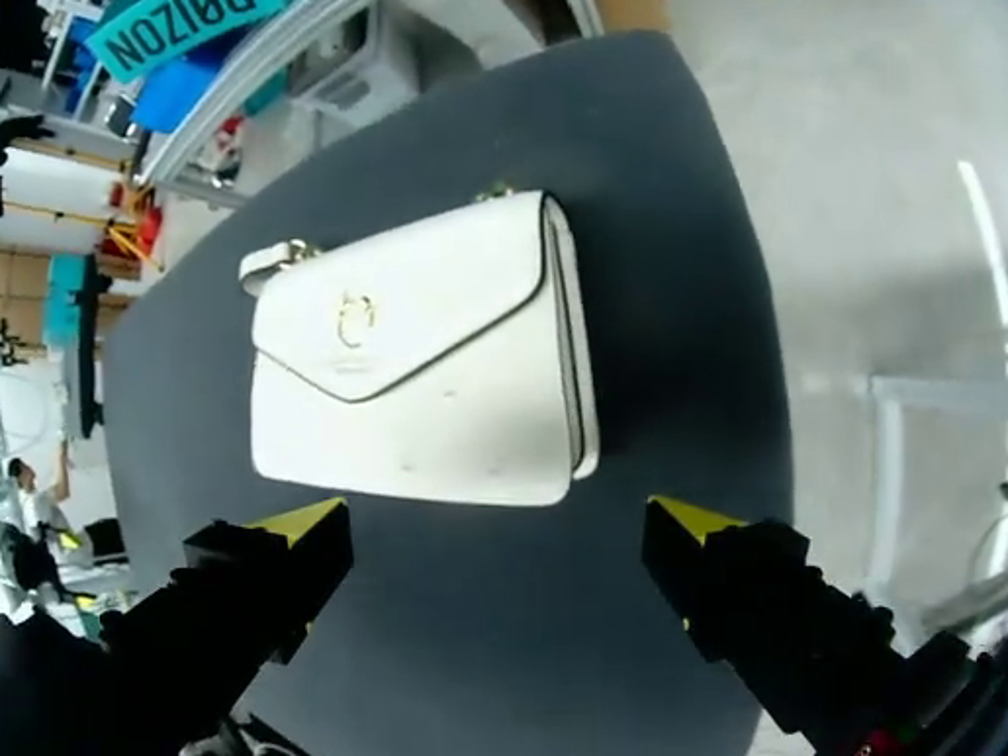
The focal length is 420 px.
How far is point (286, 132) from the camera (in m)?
1.358
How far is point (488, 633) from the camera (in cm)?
21.9
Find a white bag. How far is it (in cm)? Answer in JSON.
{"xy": [419, 363], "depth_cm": 17.4}
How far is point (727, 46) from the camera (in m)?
0.736
